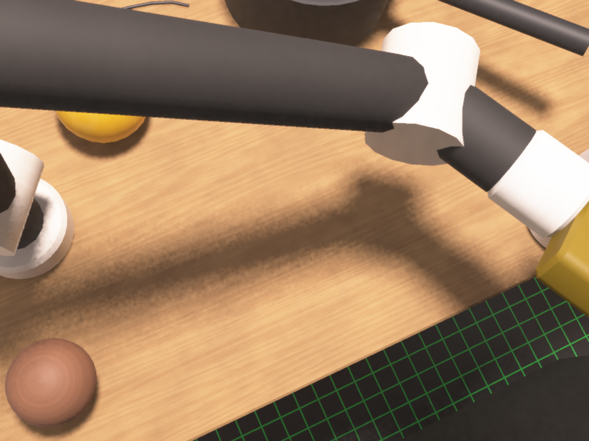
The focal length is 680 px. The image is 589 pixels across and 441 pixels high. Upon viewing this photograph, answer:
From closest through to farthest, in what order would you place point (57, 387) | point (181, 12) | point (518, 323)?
point (57, 387)
point (181, 12)
point (518, 323)

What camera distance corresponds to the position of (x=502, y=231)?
633 millimetres

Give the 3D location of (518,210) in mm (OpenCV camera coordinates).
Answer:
(138, -6, 422)

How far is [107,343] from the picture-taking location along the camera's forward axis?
1.873ft

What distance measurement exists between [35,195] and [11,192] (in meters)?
0.105

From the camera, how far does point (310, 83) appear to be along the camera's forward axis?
358 mm

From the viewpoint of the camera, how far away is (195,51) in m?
0.316

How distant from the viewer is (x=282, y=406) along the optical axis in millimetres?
1409

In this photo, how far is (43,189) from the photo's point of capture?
56.3 centimetres

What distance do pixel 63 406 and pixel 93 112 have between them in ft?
0.907

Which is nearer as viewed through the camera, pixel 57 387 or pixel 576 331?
pixel 57 387

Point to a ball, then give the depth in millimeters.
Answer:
(51, 382), 496 millimeters

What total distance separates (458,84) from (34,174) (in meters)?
0.299

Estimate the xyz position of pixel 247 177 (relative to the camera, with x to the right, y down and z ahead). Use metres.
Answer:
(-0.043, -0.039, 0.621)

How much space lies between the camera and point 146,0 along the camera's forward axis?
2.153 ft

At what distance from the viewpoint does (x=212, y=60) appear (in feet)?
1.056

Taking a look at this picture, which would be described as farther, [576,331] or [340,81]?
[576,331]

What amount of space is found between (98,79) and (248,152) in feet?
1.105
